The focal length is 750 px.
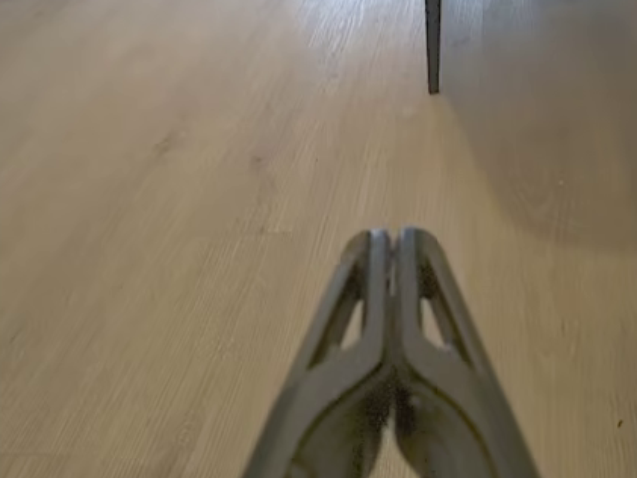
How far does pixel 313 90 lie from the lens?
3.854ft

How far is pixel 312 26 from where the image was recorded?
1362mm

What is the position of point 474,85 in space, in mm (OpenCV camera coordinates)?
(233, -229, 1083)

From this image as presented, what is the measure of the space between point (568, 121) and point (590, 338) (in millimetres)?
368

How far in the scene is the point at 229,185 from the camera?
1024 mm

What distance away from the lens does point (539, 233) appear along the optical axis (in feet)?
2.674

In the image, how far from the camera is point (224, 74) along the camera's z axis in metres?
1.288

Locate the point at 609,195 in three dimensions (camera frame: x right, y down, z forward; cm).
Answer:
(33.4, -4.8, 83.5)

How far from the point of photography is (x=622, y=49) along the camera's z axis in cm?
106.6

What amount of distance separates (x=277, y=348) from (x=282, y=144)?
382 mm

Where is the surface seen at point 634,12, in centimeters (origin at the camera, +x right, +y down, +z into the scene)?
(51.8, -36.8, 114.5)

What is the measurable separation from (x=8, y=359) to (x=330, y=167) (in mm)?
438

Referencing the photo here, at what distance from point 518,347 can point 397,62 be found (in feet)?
2.040

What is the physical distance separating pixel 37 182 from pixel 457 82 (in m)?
0.646

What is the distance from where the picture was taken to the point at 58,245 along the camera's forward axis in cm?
100.7

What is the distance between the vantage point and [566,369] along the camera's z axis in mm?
677

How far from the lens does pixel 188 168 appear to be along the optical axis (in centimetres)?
107.8
